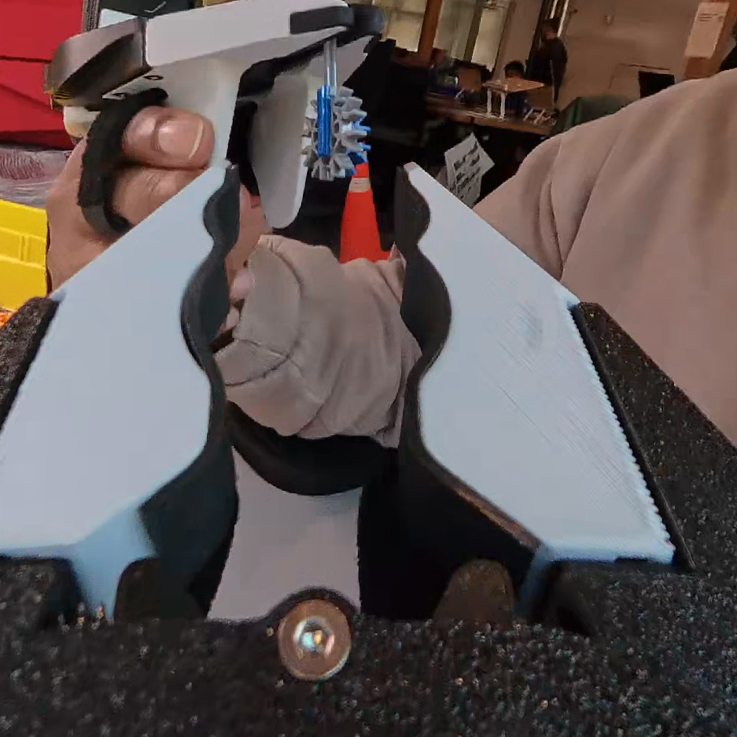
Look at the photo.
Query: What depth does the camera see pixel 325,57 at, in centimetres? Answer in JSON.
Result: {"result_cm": 14.5}
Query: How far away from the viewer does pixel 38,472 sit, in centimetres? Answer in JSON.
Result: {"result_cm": 7.1}
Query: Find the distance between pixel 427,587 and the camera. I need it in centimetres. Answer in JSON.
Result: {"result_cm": 40.2}
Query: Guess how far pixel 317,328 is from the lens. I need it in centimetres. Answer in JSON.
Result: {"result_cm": 39.6}
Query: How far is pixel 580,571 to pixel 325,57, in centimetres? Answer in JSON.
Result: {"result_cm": 12.7}
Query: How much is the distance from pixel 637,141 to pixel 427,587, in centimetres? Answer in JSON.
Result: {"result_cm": 29.2}
